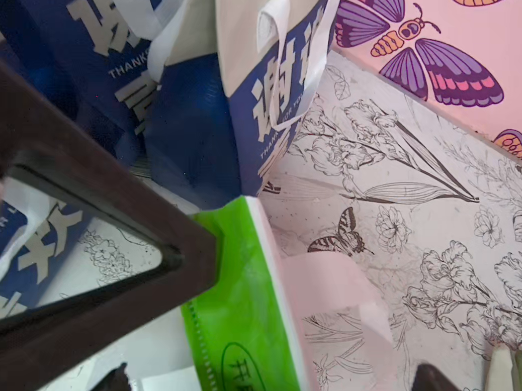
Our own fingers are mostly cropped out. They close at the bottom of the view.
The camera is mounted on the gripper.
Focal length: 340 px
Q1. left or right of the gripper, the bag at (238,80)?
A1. Left, I think.

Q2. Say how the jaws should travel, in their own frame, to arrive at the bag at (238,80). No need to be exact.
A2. The gripper should go 2 cm left, 5 cm up and 17 cm forward.

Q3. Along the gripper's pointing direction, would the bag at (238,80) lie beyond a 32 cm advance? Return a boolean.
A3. false

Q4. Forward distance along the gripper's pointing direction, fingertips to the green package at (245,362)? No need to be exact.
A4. The green package at (245,362) is 1 cm ahead.

